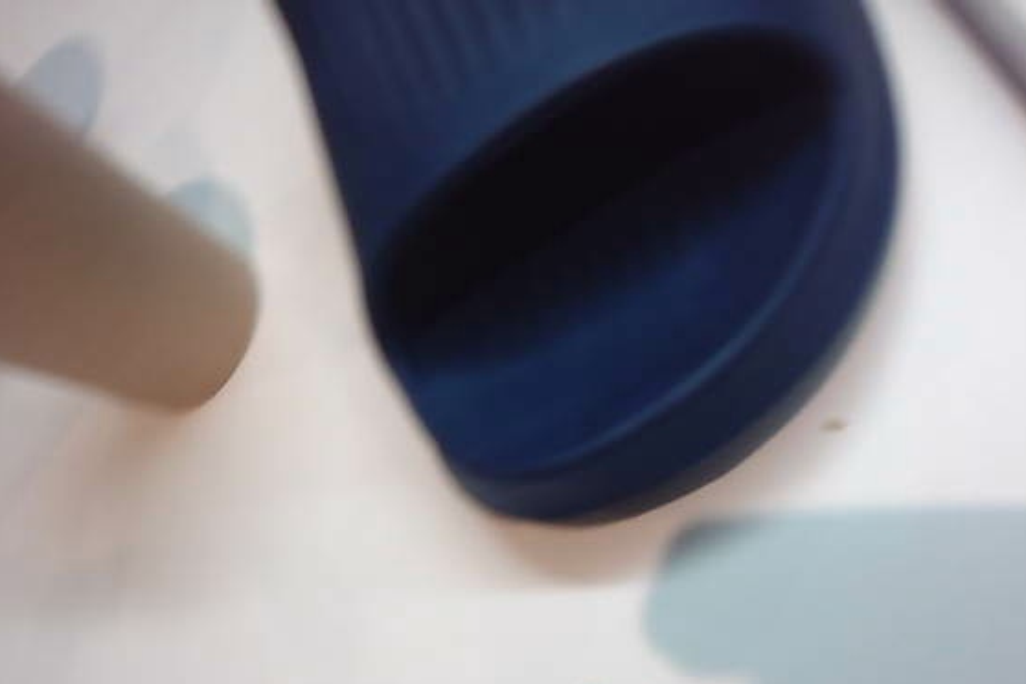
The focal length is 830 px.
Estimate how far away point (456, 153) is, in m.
0.14
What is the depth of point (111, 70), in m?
0.35
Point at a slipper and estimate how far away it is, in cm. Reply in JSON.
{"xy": [620, 203], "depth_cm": 16.5}
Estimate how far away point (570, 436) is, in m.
0.14
